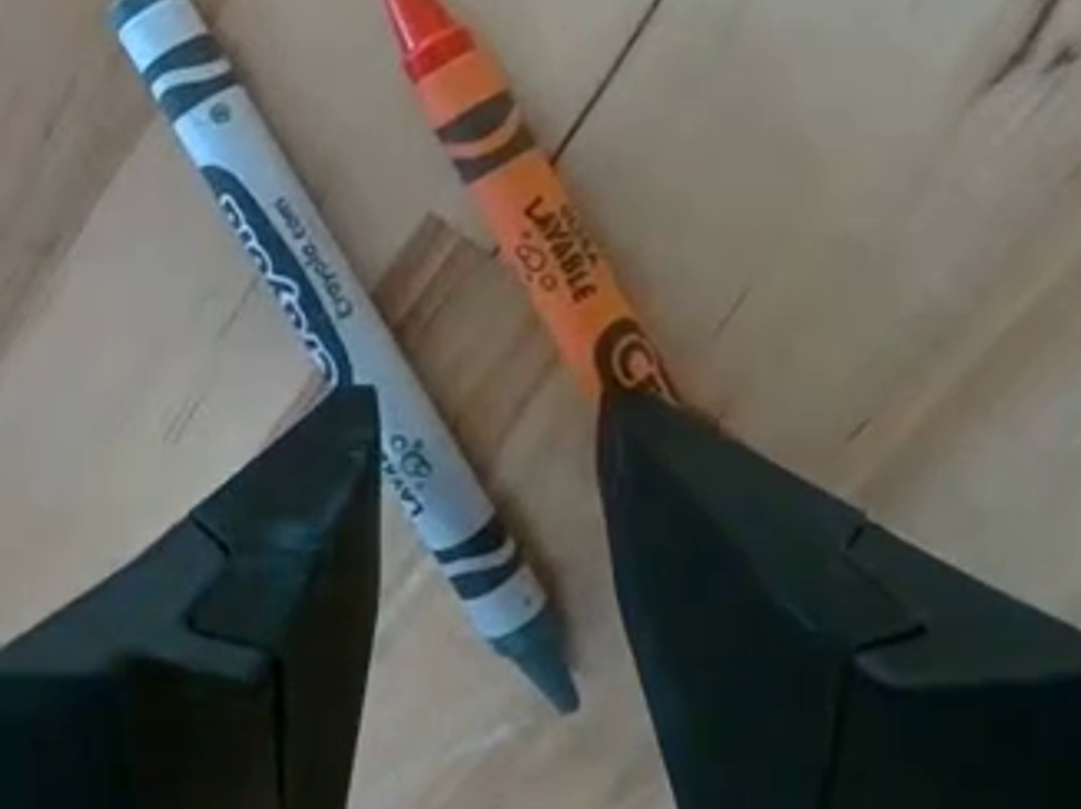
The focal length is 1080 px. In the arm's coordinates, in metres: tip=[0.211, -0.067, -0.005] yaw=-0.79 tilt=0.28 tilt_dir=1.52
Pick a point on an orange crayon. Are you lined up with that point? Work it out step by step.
Orange crayon: at (522, 197)
Spot straight below the gripper: (516, 414)
Error right in the picture ≈ 0.001 m
Error up in the picture ≈ 0.025 m
Picture right, in the arm's axes = (cos(yaw), sin(yaw)) = (cos(-0.79), sin(-0.79)) = (0.704, -0.710)
Picture up, in the arm's axes = (-sin(yaw), cos(yaw)) = (0.710, 0.704)
Move = error right × picture right + error up × picture up = 0.001 × (0.704, -0.710) + 0.025 × (0.710, 0.704) = (0.018, 0.017) m
New position = tip + move = (0.211, -0.067) + (0.018, 0.017) = (0.229, -0.050) m
Distance to move = √(0.018² + 0.017²) = 0.025 m
Lined up (within 0.02 m)? 0.025 ≥ 0.02, so no
